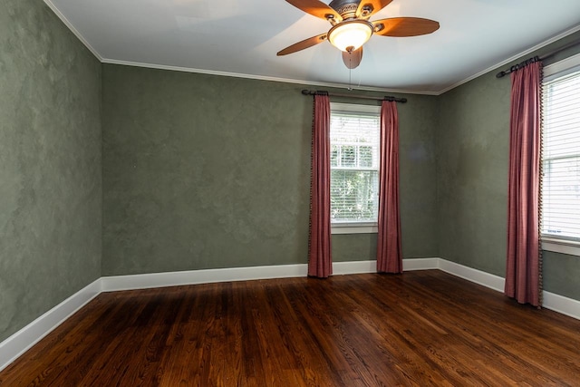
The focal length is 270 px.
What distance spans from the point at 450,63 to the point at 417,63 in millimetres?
414

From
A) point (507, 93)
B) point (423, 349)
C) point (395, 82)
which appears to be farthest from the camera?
point (395, 82)

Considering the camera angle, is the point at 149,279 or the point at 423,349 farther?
the point at 149,279

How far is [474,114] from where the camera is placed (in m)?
3.62

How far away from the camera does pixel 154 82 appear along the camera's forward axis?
11.0 feet

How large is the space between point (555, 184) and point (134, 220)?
4629mm

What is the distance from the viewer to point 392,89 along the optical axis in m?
4.11

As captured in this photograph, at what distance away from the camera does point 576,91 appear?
8.52 ft

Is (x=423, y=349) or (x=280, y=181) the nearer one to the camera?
(x=423, y=349)

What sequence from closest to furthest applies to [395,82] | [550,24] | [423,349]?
1. [423,349]
2. [550,24]
3. [395,82]

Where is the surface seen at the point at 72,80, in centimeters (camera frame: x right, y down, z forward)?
(-209, -109, 260)

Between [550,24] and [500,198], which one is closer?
[550,24]

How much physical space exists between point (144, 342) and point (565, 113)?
4.38 meters

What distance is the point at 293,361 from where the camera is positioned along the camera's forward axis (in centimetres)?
188

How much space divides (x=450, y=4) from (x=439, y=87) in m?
2.05

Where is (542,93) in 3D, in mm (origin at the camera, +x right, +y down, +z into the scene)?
(2619, -1034, 2797)

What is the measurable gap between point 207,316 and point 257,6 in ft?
9.17

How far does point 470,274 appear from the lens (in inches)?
143

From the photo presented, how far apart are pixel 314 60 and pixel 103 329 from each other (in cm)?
344

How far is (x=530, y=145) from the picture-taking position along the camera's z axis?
9.24 ft

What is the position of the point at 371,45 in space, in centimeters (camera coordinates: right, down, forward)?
(86, -156, 285)

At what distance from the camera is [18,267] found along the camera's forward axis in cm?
193

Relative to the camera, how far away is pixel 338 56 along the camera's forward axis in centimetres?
308
